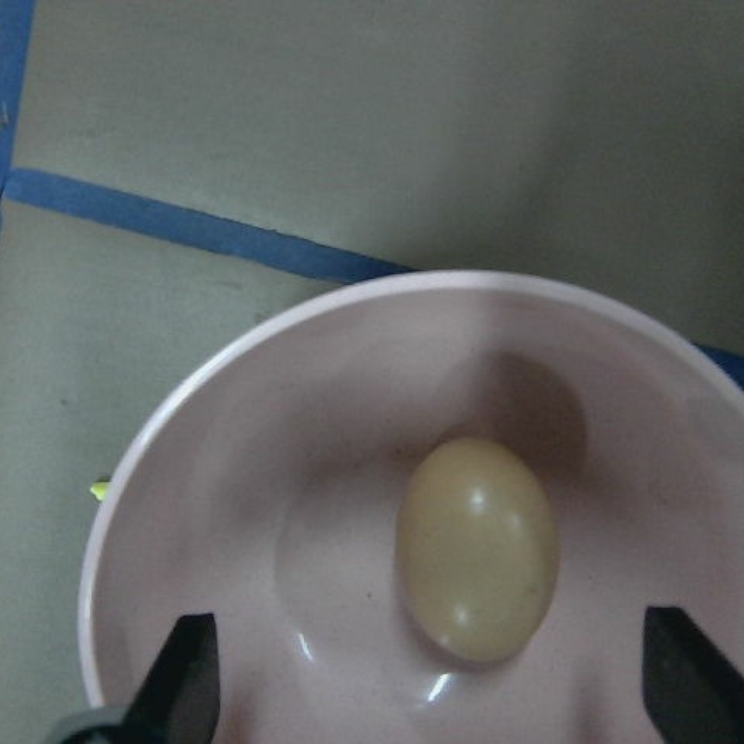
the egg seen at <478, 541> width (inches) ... 1.6
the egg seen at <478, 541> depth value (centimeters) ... 18.0
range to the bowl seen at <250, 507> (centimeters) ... 19.8
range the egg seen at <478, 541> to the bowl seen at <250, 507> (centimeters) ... 6.3
